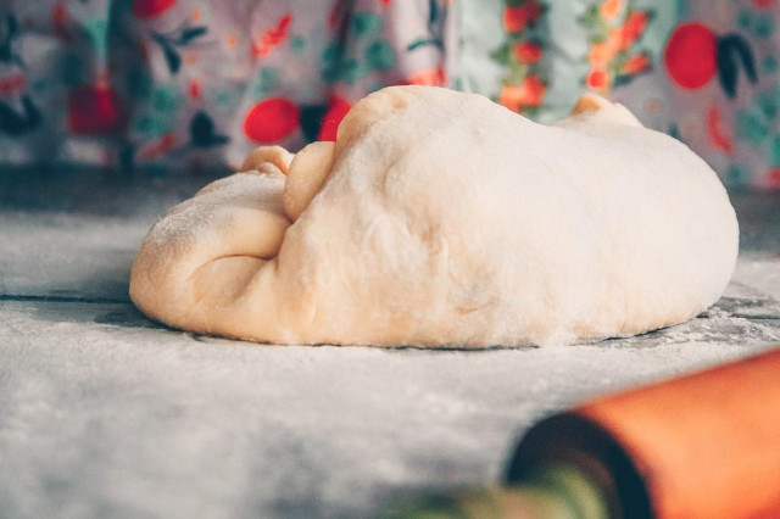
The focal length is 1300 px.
I need the length of the raw dough.
(a) 240 mm (b) 141 mm
(a)

